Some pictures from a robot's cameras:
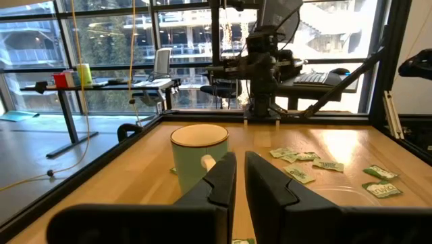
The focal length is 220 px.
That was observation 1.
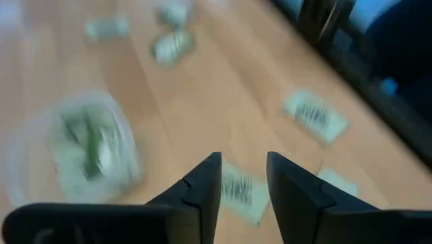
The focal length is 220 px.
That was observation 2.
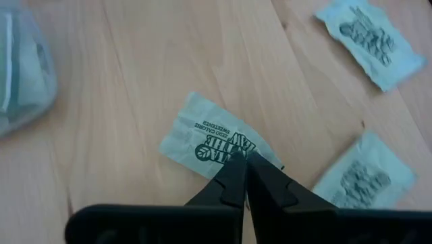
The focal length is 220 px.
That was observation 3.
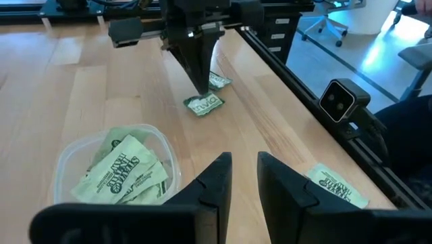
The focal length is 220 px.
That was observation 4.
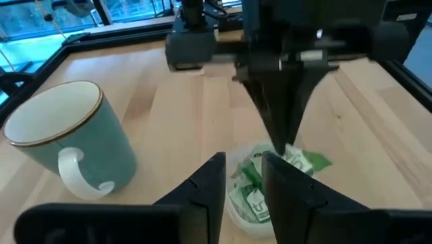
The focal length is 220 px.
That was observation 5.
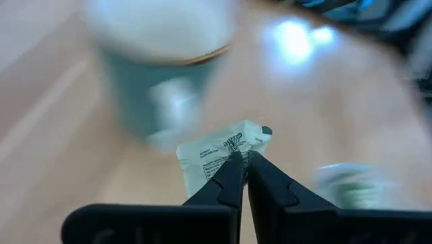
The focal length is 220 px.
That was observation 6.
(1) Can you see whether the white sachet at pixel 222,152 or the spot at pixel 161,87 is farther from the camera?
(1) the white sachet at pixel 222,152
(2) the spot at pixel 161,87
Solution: 2
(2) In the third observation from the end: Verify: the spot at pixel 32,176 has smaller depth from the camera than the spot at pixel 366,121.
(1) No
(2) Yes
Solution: 2
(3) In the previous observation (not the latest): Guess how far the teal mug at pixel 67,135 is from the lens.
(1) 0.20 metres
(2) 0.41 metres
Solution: 1
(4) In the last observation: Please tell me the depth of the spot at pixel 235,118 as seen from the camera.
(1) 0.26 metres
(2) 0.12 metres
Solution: 1
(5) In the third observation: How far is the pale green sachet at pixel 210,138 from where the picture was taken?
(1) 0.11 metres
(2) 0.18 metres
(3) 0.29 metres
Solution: 1
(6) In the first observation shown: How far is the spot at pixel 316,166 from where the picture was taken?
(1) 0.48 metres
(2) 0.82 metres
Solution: 1
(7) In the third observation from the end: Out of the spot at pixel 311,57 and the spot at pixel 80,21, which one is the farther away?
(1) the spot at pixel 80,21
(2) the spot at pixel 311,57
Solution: 2
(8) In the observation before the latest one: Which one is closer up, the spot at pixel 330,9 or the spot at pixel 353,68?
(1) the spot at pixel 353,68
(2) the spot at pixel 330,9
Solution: 2
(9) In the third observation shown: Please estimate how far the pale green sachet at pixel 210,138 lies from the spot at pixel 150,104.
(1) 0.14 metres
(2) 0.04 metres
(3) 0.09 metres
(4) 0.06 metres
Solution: 2
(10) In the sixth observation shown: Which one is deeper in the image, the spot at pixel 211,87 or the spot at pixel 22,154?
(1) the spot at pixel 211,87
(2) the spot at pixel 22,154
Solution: 1
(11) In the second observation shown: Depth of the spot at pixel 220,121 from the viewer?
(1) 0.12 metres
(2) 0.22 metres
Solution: 2
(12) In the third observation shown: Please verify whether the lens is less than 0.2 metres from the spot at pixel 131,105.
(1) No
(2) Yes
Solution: 2
